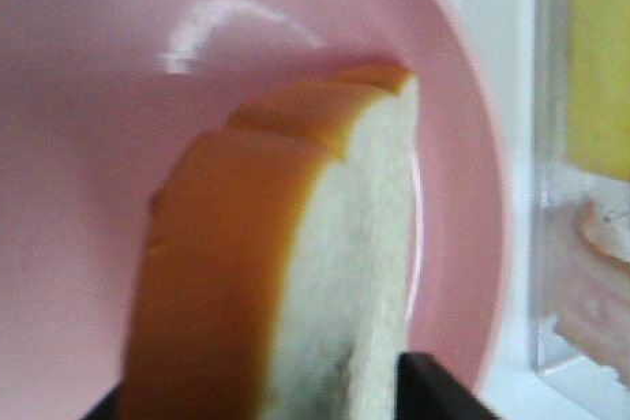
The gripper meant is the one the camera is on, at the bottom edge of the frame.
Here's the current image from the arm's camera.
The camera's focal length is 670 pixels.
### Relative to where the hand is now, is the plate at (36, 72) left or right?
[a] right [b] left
b

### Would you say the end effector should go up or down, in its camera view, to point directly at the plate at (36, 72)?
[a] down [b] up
b

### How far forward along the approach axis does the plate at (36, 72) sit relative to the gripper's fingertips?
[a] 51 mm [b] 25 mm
a

